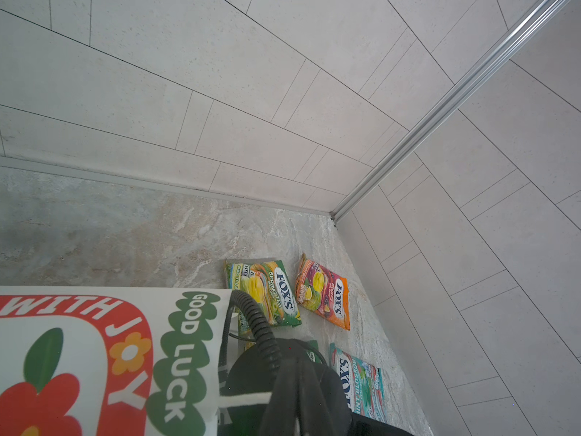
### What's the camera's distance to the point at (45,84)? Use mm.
approximately 356 millimetres

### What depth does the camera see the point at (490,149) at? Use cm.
approximately 57.6 centimetres

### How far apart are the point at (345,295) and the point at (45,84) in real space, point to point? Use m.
approximately 0.657 metres

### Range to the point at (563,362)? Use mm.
approximately 449 millimetres

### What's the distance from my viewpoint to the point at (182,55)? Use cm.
approximately 38.8 centimetres

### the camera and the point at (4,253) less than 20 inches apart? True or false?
true

